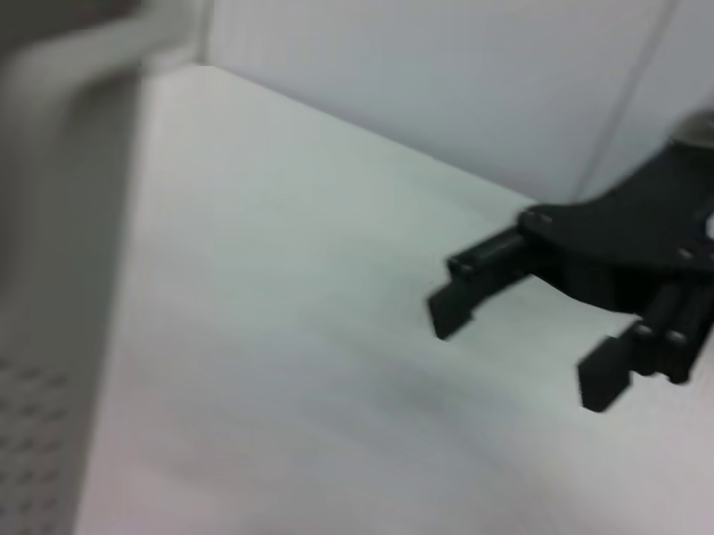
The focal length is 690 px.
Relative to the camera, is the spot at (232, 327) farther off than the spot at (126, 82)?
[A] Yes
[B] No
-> A
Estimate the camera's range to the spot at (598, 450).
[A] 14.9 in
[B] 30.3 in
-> A
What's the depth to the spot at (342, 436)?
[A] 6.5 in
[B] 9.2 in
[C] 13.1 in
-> C
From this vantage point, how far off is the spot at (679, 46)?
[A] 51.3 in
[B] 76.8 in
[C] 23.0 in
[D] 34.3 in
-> C
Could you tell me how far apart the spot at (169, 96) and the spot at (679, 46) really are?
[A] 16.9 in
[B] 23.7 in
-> A
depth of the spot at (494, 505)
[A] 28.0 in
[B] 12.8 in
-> B
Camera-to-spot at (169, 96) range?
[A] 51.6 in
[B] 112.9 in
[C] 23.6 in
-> C
